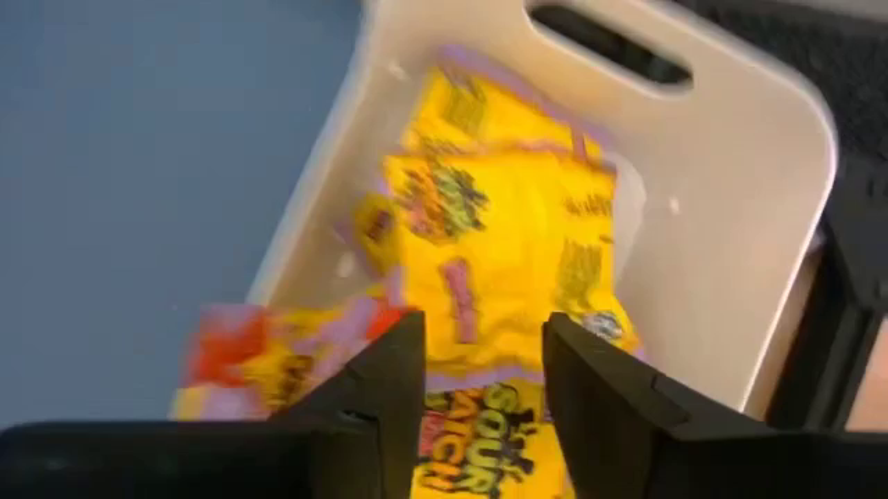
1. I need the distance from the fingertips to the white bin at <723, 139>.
approx 10 cm
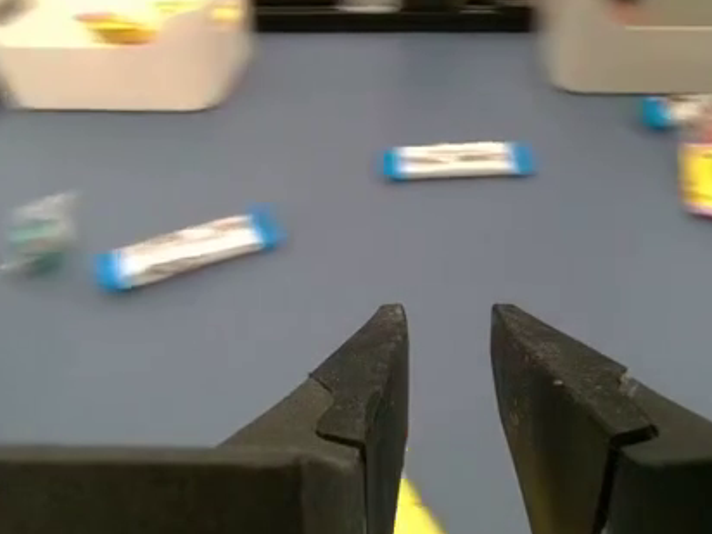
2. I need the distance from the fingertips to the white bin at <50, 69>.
approx 44 cm
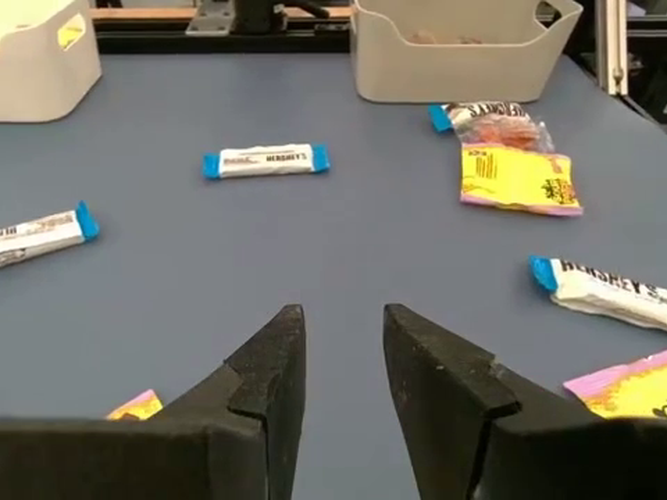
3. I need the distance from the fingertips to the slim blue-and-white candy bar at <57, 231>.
approx 24 cm
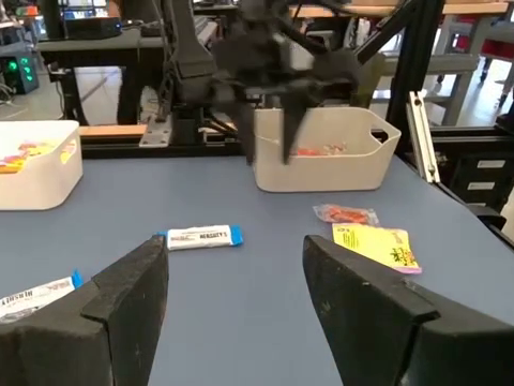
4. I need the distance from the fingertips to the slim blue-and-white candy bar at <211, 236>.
approx 28 cm
